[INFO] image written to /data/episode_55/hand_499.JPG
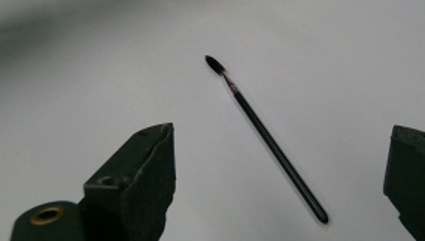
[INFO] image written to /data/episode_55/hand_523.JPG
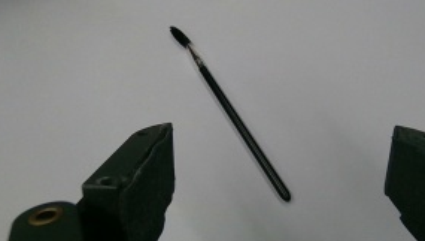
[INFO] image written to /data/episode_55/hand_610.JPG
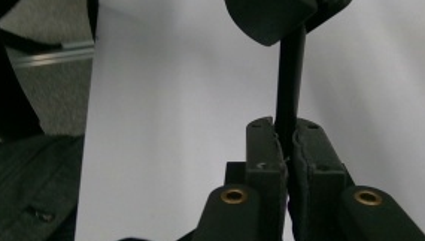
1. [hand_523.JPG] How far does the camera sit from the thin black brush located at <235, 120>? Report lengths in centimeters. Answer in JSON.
{"answer_cm": 21}
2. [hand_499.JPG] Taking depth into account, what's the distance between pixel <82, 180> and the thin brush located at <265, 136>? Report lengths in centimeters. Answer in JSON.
{"answer_cm": 13}
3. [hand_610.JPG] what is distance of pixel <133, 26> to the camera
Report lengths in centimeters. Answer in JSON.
{"answer_cm": 29}
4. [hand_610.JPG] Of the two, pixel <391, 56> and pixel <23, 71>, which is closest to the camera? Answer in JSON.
{"answer": "pixel <391, 56>"}
